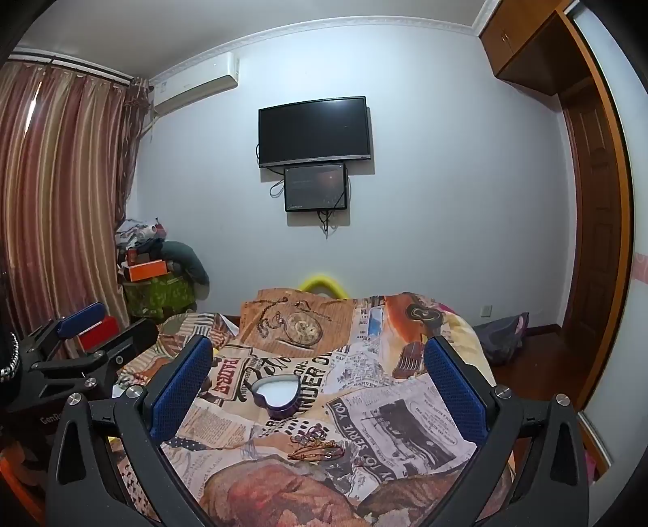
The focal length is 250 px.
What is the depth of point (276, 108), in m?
1.428
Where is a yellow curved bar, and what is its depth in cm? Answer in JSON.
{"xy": [320, 280], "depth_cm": 166.0}
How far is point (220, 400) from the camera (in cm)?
42.4
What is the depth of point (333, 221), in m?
1.591
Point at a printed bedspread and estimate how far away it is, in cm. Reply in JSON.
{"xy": [354, 354], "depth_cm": 60.0}
